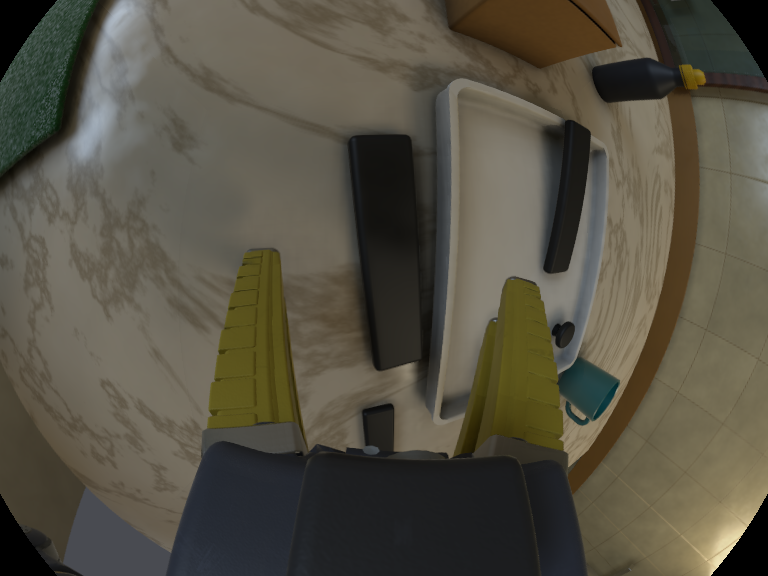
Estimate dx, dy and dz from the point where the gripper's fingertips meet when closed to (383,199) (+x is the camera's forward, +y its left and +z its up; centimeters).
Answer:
(1.8, 0.5, 6.1)

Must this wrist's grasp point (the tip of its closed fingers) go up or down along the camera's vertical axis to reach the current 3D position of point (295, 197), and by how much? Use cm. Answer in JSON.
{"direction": "up", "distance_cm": 6.3}

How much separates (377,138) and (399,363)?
17.0 centimetres

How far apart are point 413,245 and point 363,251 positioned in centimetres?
3.6

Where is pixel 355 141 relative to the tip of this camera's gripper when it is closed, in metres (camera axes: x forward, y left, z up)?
(0.000, 0.022, 0.095)

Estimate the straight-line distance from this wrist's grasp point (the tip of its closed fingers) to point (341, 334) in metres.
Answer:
0.07

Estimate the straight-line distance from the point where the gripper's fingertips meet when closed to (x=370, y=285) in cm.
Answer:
3.7

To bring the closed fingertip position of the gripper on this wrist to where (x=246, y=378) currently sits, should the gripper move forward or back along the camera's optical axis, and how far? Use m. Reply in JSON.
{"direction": "back", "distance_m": 0.083}

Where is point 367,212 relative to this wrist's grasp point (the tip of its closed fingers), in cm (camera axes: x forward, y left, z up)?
(1.7, 1.5, 5.2)

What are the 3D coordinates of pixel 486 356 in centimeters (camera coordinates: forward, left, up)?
(12.4, -5.2, -3.5)

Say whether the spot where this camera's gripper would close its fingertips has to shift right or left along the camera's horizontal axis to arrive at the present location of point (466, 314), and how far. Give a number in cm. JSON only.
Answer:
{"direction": "right", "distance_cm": 6.9}

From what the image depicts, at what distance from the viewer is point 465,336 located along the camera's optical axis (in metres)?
0.23

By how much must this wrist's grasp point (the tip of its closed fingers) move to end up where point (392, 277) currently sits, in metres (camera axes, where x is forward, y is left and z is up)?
(0.037, -0.002, 0.010)

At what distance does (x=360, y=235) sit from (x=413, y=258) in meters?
0.04

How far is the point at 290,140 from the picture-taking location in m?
0.15

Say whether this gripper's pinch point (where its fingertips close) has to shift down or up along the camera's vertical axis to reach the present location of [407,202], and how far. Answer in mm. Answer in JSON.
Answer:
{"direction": "up", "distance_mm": 61}

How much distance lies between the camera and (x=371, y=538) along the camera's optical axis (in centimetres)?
2.0

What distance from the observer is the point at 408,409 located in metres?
0.25

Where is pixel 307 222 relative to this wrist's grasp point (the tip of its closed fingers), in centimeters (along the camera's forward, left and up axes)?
(2.1, 5.6, 4.7)

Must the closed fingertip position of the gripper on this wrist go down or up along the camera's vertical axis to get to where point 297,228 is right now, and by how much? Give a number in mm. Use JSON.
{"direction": "up", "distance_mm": 43}
